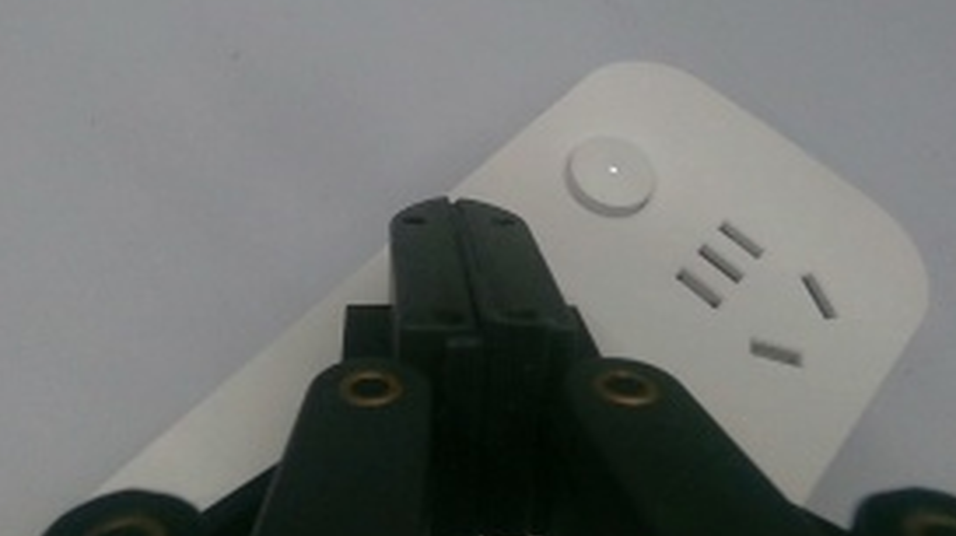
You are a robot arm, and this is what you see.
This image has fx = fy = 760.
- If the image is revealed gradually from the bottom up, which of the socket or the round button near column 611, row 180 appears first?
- the socket
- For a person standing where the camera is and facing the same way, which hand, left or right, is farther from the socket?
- left
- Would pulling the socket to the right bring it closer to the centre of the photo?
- no
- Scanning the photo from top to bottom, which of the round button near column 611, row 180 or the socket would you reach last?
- the socket
